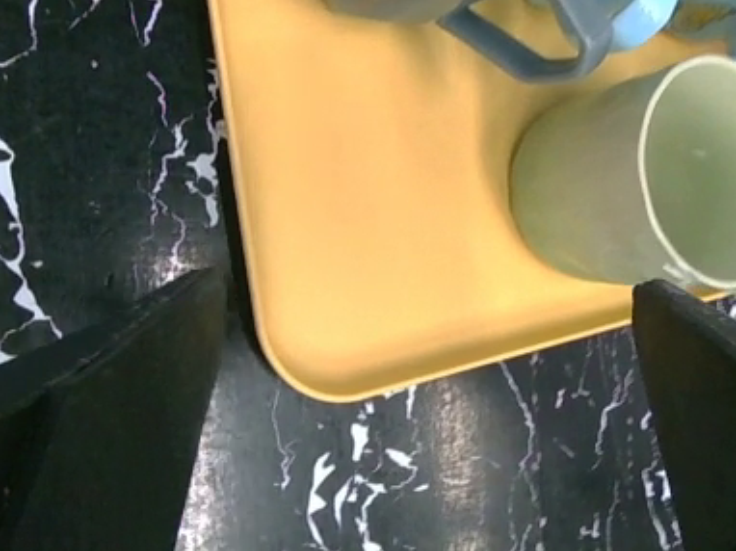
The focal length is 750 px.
If the camera image were accidentally flipped horizontally once, which side of the gripper would the mug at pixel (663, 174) be on, left or right?
A: left B: right
-> A
Suppose the image is cut down the middle and the two halves trade places. Would the mug then sit in the right-hand half?
A: yes B: no
-> B
